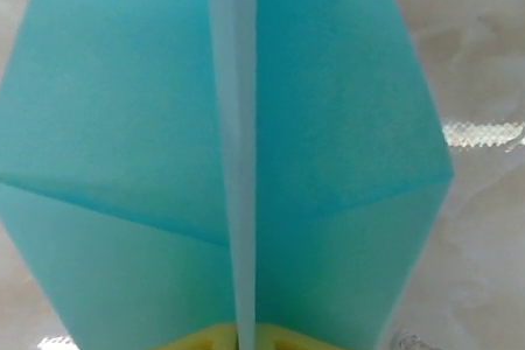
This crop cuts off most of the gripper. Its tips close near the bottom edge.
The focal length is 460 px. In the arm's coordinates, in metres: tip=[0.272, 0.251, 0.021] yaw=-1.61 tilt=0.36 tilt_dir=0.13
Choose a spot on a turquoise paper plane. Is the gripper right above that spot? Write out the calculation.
Turquoise paper plane: pixel (132, 119)
Going straight down, the gripper lands at: (249, 316)
Error right in the image ≈ -0.025 m
Error up in the image ≈ 0.045 m
Image right, in the arm's axes = (cos(yaw), sin(yaw)) = (cos(-1.61), sin(-1.61)) = (-0.039, -0.999)
Image up, in the arm's axes = (-sin(yaw), cos(yaw)) = (0.999, -0.039)
Move = error right × image right + error up × image up = -0.025 × (-0.039, -0.999) + 0.045 × (0.999, -0.039) = (0.046, 0.023) m
New position = tip + move = (0.272, 0.251) + (0.046, 0.023) = (0.318, 0.274) m
Length of the move = √(0.046² + 0.023²) = 0.051 m
Lined up (within 0.02 m)? 0.051 ≥ 0.02, so no
